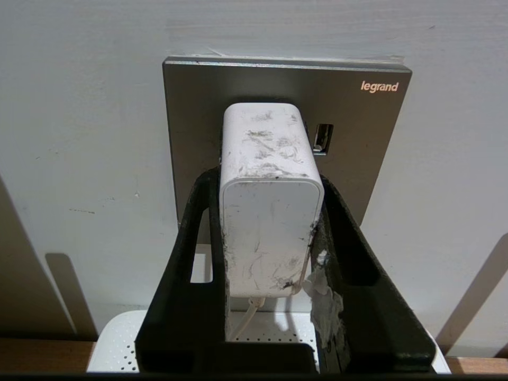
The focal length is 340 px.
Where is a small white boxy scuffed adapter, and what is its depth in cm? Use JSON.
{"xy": [268, 201], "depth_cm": 10.3}
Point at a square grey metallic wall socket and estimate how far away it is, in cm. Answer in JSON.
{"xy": [371, 121], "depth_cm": 13.2}
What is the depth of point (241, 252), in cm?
11.5
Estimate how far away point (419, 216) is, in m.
0.172
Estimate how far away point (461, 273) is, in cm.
19.9
